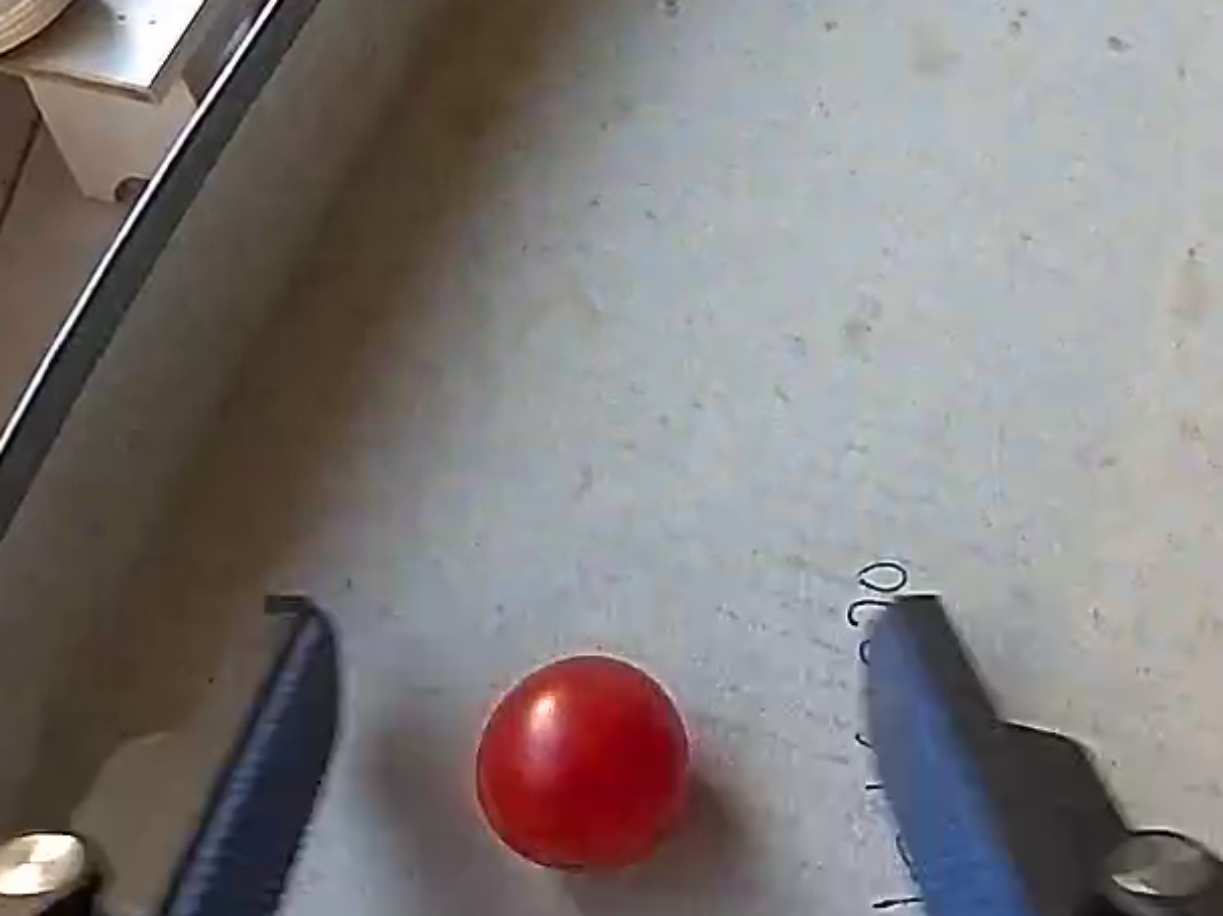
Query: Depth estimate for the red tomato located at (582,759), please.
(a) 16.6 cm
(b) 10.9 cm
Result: b
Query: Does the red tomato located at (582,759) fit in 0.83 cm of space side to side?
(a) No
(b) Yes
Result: a
